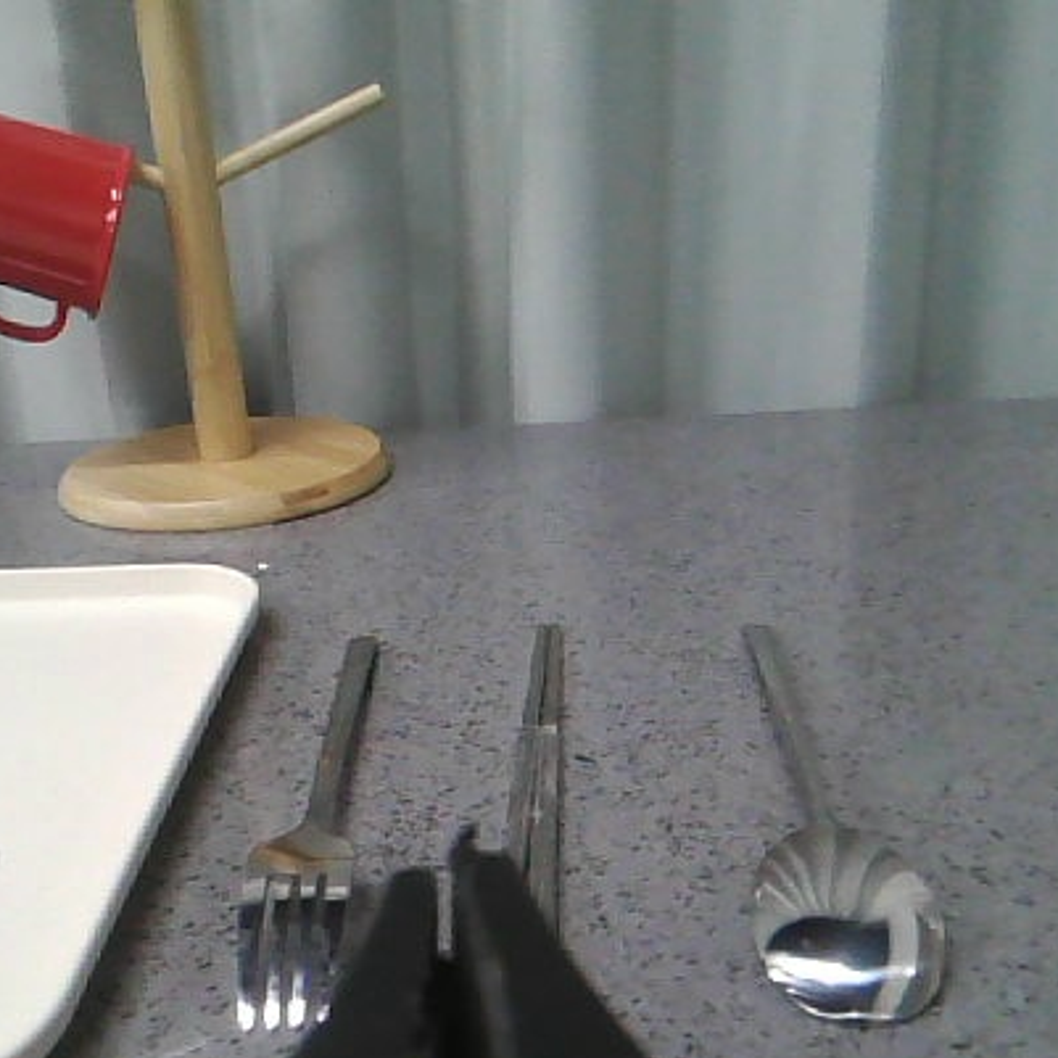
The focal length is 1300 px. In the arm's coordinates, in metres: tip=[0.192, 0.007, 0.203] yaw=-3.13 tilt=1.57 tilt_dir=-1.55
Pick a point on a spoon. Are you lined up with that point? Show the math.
Spoon: at (835, 911)
Where the gripper would land if lowered vertically: below the picture
Error right in the picture: about 0.070 m
Error up in the picture: about 0.129 m
Picture right, in the arm's axes = (cos(yaw), sin(yaw)) = (cos(-3.13), sin(-3.13)) = (-1.000, -0.012)
Picture up, in the arm's axes = (-sin(yaw), cos(yaw)) = (0.012, -1.000)
Move = error right * picture right + error up * picture up = 0.070 * (-1.000, -0.012) + 0.129 * (0.012, -1.000) = (-0.068, -0.130) m
New position = tip + move = (0.192, 0.007) + (-0.068, -0.130) = (0.124, -0.123) m
Length of the move = sqrt((-0.068)^2 + (-0.130)^2) = 0.147 m
Lined up (within 0.02 m)? 0.147 >= 0.02, so no
